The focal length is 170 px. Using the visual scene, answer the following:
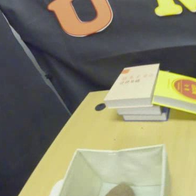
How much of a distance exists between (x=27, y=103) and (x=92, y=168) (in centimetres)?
78.5

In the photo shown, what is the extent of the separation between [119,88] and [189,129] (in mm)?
303

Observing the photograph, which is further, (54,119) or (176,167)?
(54,119)

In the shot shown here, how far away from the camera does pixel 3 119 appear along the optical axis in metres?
0.913

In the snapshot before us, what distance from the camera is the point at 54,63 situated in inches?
39.70

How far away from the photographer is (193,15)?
0.557 meters

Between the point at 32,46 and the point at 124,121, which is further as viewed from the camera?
the point at 32,46

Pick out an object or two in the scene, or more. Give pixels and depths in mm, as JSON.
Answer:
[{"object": "tan book", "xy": [135, 84], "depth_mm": 629}, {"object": "storage box", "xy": [150, 163], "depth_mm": 303}]

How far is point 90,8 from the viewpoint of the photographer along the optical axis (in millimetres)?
715

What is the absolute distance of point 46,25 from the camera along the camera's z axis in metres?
0.845

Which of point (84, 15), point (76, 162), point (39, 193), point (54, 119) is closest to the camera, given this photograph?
point (76, 162)

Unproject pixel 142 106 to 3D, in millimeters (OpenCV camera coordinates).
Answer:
(146, 29, 551)

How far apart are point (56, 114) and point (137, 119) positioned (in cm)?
70.6

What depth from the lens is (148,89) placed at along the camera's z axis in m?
0.561

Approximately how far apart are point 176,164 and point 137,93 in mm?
290

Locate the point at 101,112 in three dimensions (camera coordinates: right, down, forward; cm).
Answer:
(1.5, 7.9, 79.5)

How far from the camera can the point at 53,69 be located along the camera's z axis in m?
1.041

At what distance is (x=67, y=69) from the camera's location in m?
1.003
